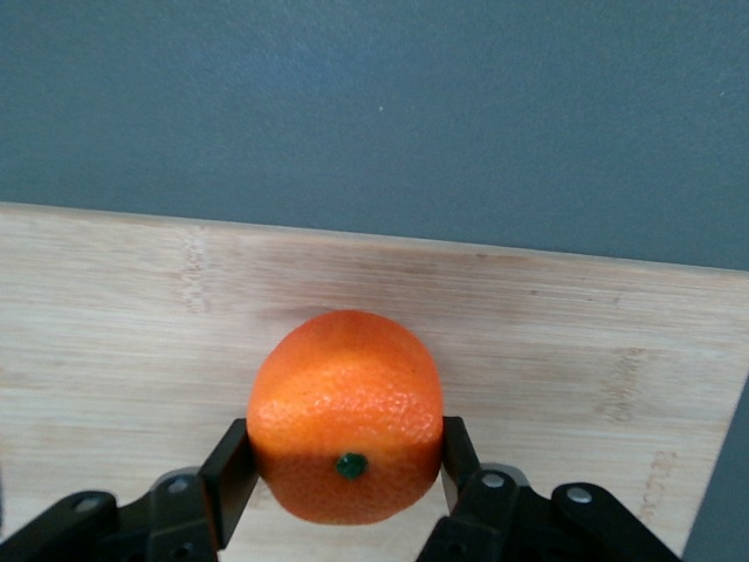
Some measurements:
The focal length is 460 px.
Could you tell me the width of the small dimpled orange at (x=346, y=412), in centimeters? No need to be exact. 6 cm.
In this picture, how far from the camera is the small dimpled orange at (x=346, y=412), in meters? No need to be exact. 0.13 m.
